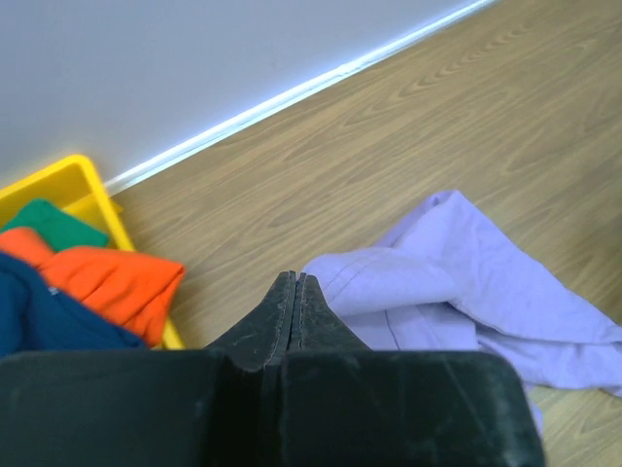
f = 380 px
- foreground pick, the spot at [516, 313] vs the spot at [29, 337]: The spot at [29, 337].
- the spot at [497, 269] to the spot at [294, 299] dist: 0.393 m.
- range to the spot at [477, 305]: 0.412 m.
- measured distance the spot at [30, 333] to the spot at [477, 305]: 0.422 m.
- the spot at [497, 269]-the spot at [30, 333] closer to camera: The spot at [30, 333].
